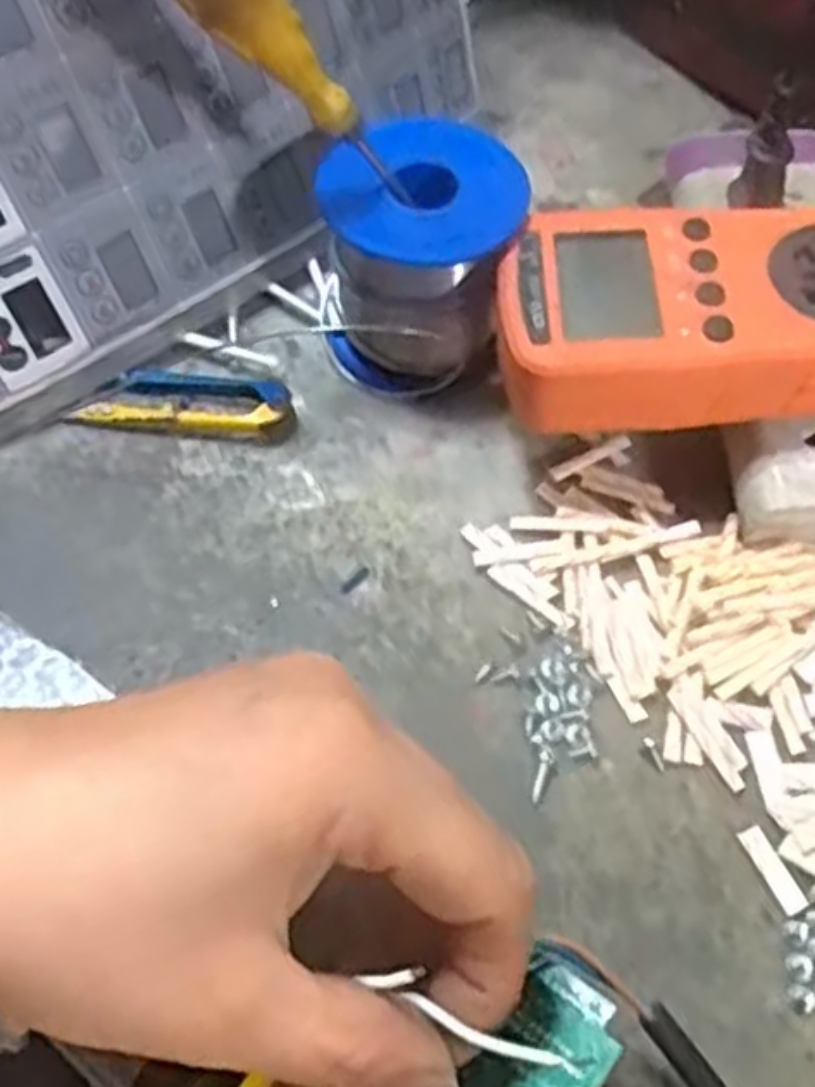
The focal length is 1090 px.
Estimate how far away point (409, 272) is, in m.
0.333
